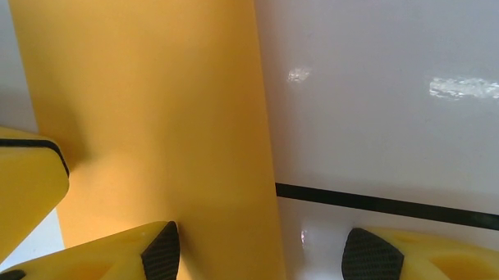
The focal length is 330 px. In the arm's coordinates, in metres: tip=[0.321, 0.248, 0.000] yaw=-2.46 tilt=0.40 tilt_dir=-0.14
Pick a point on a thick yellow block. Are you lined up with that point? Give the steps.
Thick yellow block: pixel (34, 171)
Going straight down, the gripper lands at: (269, 236)
Offset right in the picture ≈ -0.061 m
Offset up in the picture ≈ 0.022 m
Picture right, in the arm's axes = (cos(yaw), sin(yaw)) = (cos(-2.46), sin(-2.46)) = (-0.777, -0.630)
Picture up, in the arm's axes = (-sin(yaw), cos(yaw)) = (0.630, -0.777)
Move = offset right * picture right + offset up * picture up = -0.061 * (-0.777, -0.630) + 0.022 * (0.630, -0.777) = (0.061, 0.021) m
Target = tip + move = (0.321, 0.248) + (0.061, 0.021) = (0.382, 0.269) m
Distance to move = sqrt(0.061^2 + 0.021^2) = 0.065 m
Lined up (within 0.02 m)? 0.065 >= 0.02, so no
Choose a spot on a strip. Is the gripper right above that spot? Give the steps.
Strip: pixel (386, 205)
Going straight down, the gripper lands at: (269, 236)
Offset right in the picture ≈ 0.031 m
Offset up in the picture ≈ 0.015 m
Picture right, in the arm's axes = (cos(yaw), sin(yaw)) = (cos(-2.46), sin(-2.46)) = (-0.777, -0.630)
Picture up, in the arm's axes = (-sin(yaw), cos(yaw)) = (0.630, -0.777)
Move = offset right * picture right + offset up * picture up = 0.031 * (-0.777, -0.630) + 0.015 * (0.630, -0.777) = (-0.015, -0.031) m
Target = tip + move = (0.321, 0.248) + (-0.015, -0.031) = (0.306, 0.217) m
Distance to move = sqrt((-0.015)^2 + (-0.031)^2) = 0.034 m
Lined up (within 0.02 m)? 0.034 >= 0.02, so no
